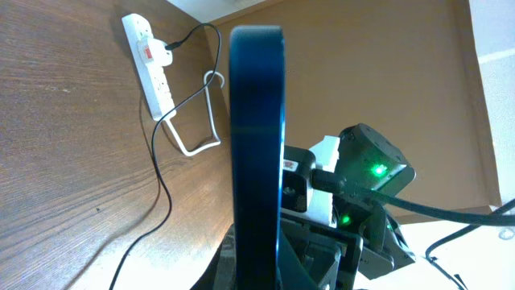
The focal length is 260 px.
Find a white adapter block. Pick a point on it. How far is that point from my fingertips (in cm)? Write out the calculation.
Where the fingertips would meet: pixel (255, 238), depth ≈ 9.5 cm
White adapter block: pixel (153, 56), depth ≈ 48.2 cm
Ahead = object depth - fingertip depth = 48.2 - 9.5 = 38.7 cm
Right of the fingertips ≈ -19.3 cm
Down from the fingertips ≈ -19.8 cm
Distance = √(ahead² + right² + down²) = √(38.7² + (-19.3)² + (-19.8)²) = 47.6 cm
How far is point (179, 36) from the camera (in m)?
0.714
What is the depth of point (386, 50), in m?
0.821
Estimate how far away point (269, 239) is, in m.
0.061
